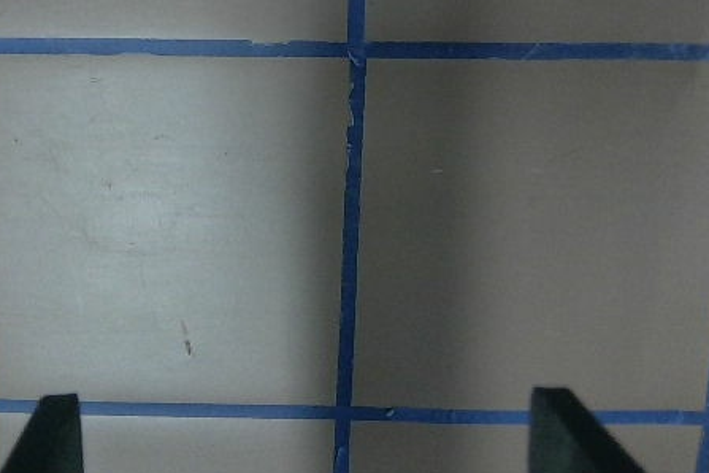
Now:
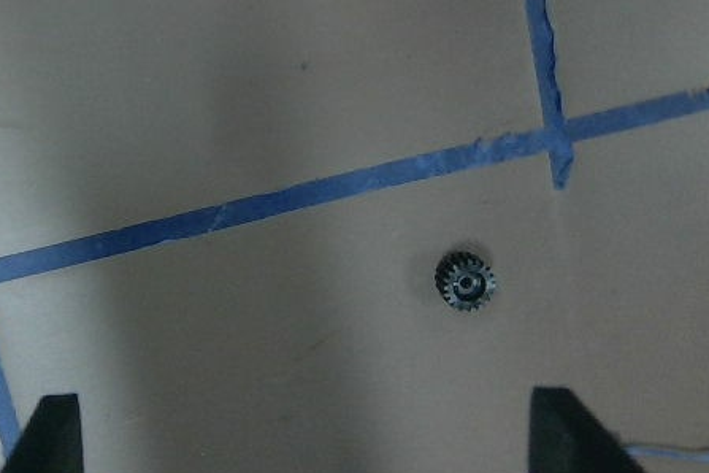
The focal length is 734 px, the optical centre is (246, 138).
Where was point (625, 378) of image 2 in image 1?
out of view
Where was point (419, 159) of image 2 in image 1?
[676, 48]
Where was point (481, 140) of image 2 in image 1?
out of view
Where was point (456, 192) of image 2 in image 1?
[691, 74]
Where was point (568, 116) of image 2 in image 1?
out of view
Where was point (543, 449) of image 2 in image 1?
on the gripper
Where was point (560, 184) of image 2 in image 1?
out of view
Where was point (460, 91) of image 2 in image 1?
out of view
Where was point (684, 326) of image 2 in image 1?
out of view
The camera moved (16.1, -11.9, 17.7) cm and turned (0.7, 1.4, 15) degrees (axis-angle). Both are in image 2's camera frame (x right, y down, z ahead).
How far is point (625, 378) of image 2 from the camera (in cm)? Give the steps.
In image 1: out of view, so can't triangulate
Depth ≈ 28.6 cm
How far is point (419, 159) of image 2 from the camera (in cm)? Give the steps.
In image 1: (676, 48)
Lens distortion: small
With the camera's turn undone = (676, 48) rotated by (-0.7, -1.4, -15) degrees = (616, -46)
Disparity in y = -46 − 159 = -205 px
Pixels from centre = -46 − 138 = -184 px
Depth = (focal length × move down − pixels from centre × move ahead) ÷ disparity = (734 × (-11.9) − (-184) × 17.7) ÷ (-205) = (-8734.6 − (-3256.8)) ÷ (-205) = -5477.8 ÷ (-205) = 26.7 cm
